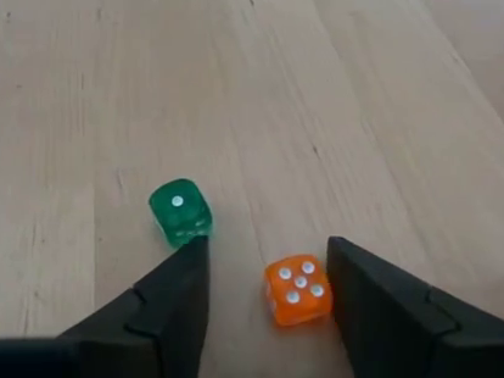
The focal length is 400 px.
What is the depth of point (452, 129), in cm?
12.4
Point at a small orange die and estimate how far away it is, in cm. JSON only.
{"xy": [295, 276], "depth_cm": 9.7}
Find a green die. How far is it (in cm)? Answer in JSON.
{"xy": [179, 206], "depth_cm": 10.2}
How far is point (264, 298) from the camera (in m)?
0.102
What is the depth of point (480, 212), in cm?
11.1
